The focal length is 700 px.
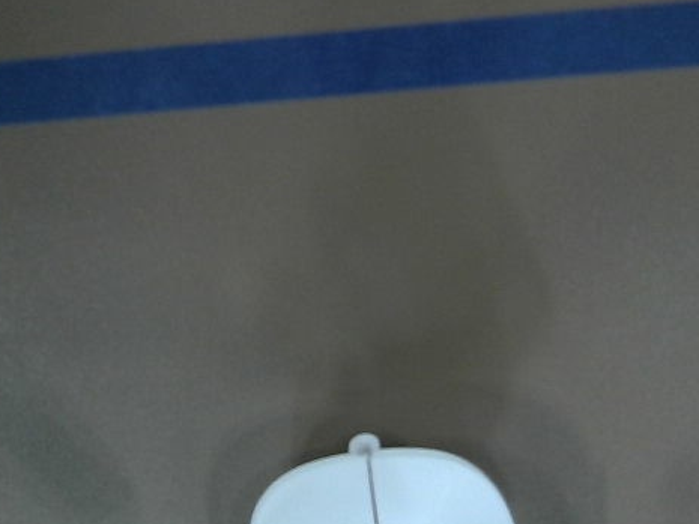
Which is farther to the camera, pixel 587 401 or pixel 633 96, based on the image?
pixel 587 401

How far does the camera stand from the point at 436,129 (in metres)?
0.12

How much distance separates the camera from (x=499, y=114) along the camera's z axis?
116mm

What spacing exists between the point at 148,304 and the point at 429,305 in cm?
5.3

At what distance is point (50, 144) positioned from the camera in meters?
0.12

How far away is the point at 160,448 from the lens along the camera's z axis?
0.15 meters

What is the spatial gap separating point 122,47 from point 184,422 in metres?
0.08

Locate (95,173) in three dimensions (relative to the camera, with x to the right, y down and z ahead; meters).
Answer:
(-0.043, -0.015, 0.118)

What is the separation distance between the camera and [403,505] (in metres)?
0.14

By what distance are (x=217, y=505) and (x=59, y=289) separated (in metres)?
0.06

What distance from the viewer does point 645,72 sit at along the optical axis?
4.45 inches

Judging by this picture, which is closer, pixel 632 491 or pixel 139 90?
pixel 139 90

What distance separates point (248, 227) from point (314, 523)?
6.1 cm

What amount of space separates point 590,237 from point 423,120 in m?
0.04

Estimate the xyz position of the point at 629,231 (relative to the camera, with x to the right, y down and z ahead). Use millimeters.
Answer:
(50, -5, 126)

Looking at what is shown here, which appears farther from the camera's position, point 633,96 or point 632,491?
point 632,491

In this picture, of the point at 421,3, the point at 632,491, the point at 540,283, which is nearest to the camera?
the point at 421,3

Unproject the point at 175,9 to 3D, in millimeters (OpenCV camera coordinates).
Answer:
(-27, -38, 107)

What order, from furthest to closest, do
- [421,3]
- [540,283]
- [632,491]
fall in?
[632,491] → [540,283] → [421,3]

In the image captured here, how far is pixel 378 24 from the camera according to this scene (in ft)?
0.36

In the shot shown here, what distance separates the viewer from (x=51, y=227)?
0.12 m

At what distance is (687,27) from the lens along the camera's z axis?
110 millimetres
